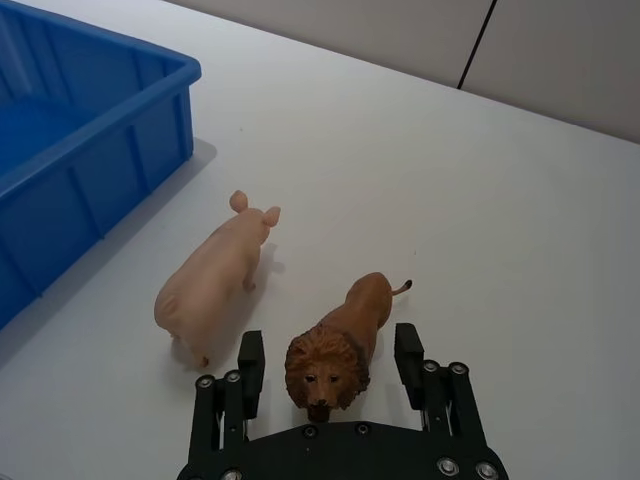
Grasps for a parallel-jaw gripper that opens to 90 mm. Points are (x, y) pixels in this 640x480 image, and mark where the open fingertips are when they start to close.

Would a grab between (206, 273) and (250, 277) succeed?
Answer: No

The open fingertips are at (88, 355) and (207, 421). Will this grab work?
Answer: No

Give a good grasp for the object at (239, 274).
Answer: [[174, 267], [282, 283]]

